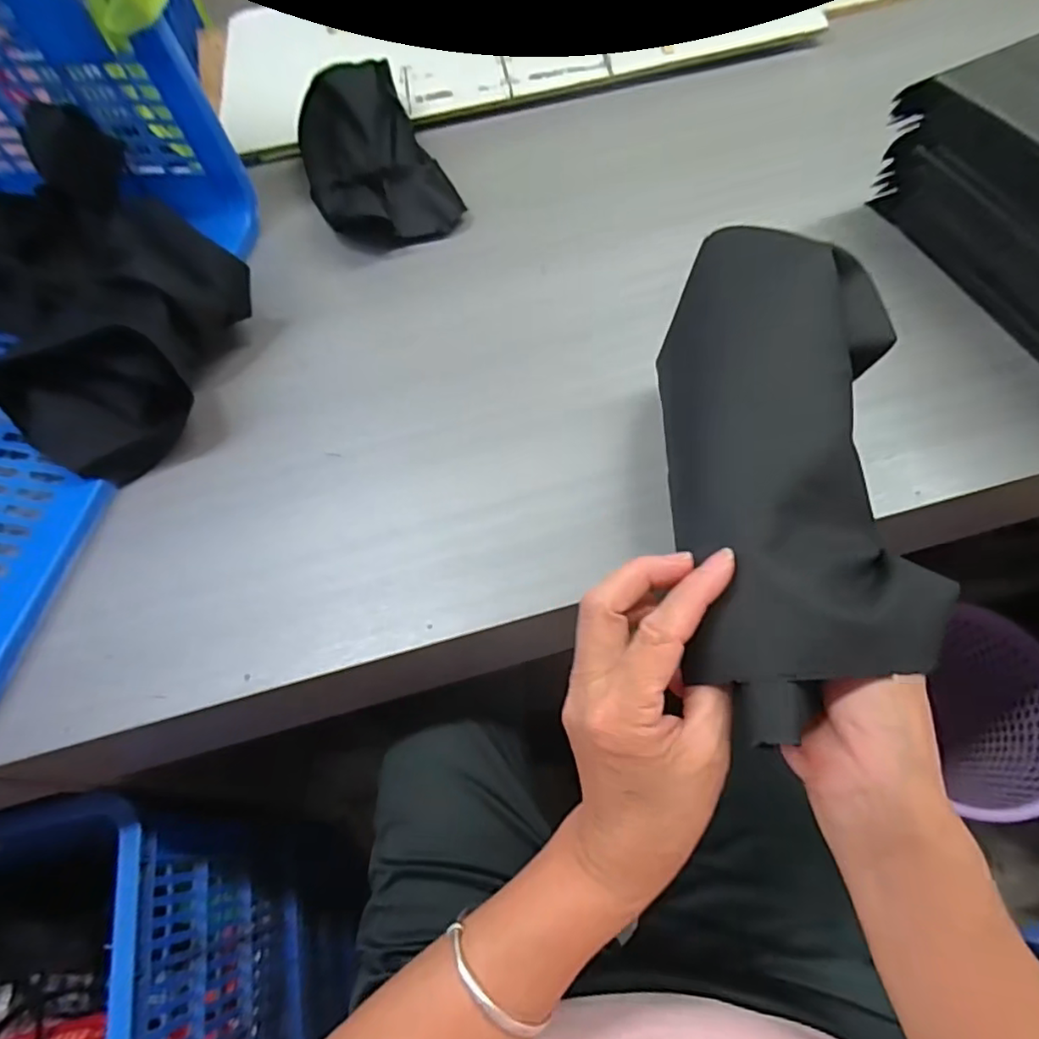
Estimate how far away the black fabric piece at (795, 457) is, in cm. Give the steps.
Endpoints: (752, 226), (795, 744)
True span ≈ 28.1 cm
Span in the image = √((795 − 752)² + (744 − 226)²) = 520 px
Focal length ≈ 600 px
Depth = focal length × true span ÷ span in the image = 600 × 28.1 ÷ 520 = 32.4 cm
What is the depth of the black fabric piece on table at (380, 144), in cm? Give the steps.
Endpoints: (324, 69), (419, 243)
True span ≈ 19.7 cm
Span in the image = √((419 − 324)² + (243 − 69)²) = 198 px
Depth = focal length × true span ÷ span in the image = 600 × 19.7 ÷ 198 = 59.7 cm
